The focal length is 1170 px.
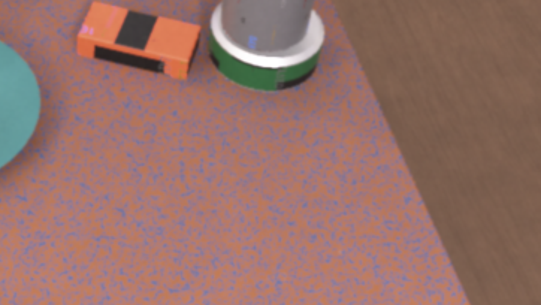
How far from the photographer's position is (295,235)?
79.2 cm

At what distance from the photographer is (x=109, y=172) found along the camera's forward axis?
806 mm

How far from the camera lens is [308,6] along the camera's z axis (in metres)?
0.835

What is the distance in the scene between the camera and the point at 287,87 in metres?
0.873

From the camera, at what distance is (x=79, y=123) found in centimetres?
83.2
